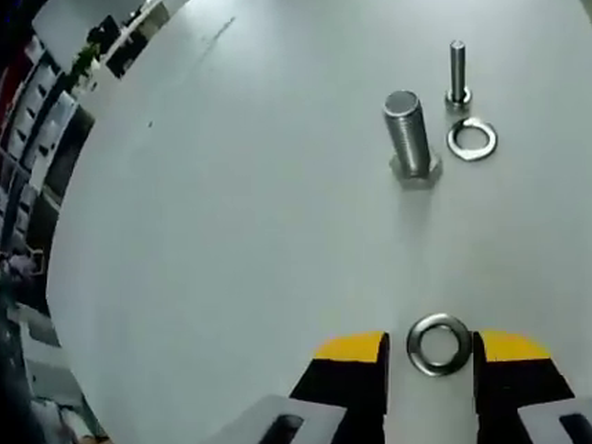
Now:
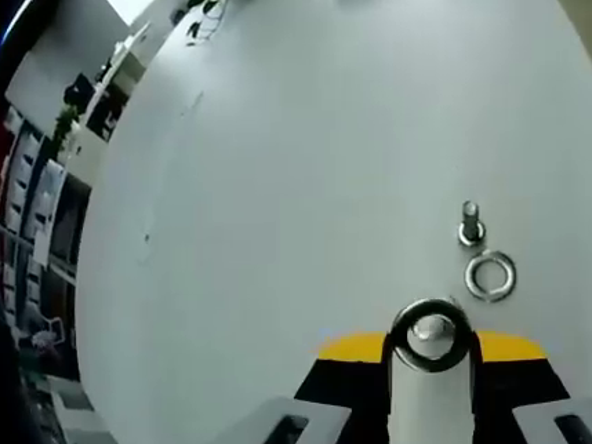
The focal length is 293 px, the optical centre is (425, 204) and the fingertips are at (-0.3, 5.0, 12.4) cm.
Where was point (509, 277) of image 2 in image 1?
[490, 143]
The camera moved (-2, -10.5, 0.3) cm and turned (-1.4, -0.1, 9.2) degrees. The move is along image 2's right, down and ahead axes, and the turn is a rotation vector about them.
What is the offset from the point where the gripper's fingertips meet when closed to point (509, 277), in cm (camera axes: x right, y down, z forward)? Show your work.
In image 1: (490, 143)
Lens distortion: small
With the camera's turn undone = (490, 143) rotated by (1.4, 0.1, -9.2) degrees = (480, 126)
Disparity in y = 126 - 277 = -151 px
Pixels from centre = 126 - 204 = -78 px
Depth = (focal length · move down - pixels from centre · move ahead) / disparity = (293 · (-10.5) - (-78) · 0.3) / (-151) = (-3076.5 - (-23.4)) / (-151) = -3053.1 / (-151) = 20.2 cm
Right of the camera ≈ 6.1 cm
Down from the camera ≈ 5.4 cm
From the fingertips = (right, down, depth) - fingertips = (6.1, 5.4, 20.2) - (-0.3, 5.0, 12.4) = (6.4, 0.4, 7.8) cm
Between the fingers? no
